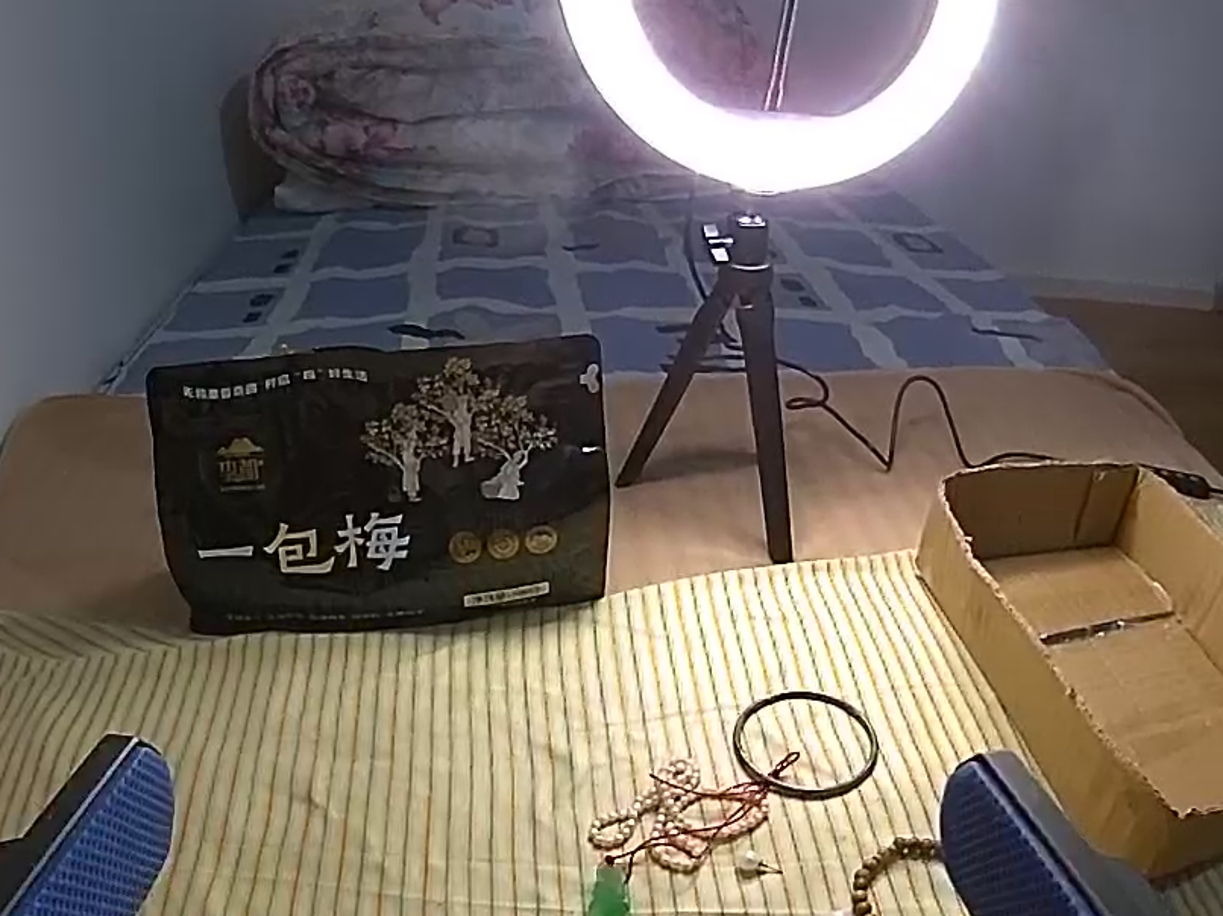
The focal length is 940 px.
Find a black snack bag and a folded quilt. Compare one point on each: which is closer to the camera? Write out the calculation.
Black snack bag: at (378, 486), depth ≈ 47.0 cm
Folded quilt: at (424, 91), depth ≈ 116.2 cm
Compare the depths: 47.0 < 116.2
Closer: black snack bag
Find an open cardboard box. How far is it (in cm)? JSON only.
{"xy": [1137, 660], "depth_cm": 44.0}
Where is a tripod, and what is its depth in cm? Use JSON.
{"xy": [751, 244], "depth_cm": 50.5}
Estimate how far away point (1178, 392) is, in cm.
145.9
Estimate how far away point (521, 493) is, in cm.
47.4
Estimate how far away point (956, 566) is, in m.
0.455
